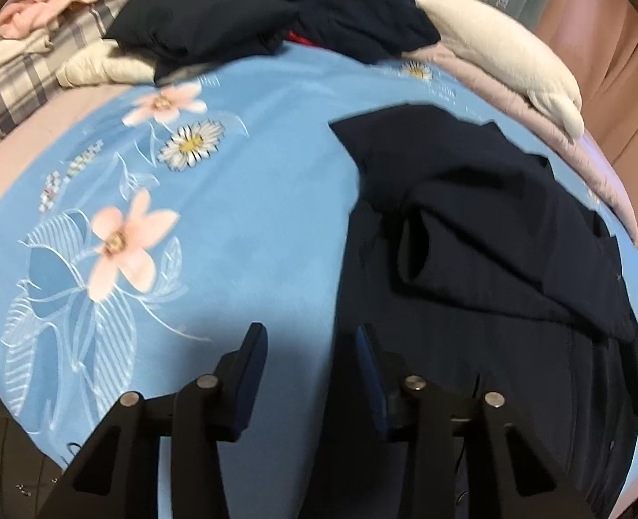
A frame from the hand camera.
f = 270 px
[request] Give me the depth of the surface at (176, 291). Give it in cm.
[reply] approx. 13.8 centimetres
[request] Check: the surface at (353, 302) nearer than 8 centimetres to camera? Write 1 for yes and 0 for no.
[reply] 0
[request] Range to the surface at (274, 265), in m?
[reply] approx. 0.159 metres
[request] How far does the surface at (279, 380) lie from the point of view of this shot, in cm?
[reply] approx. 12.6 centimetres
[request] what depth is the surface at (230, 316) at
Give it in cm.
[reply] approx. 13.8 centimetres
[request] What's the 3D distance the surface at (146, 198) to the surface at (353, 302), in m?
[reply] approx. 0.162 metres
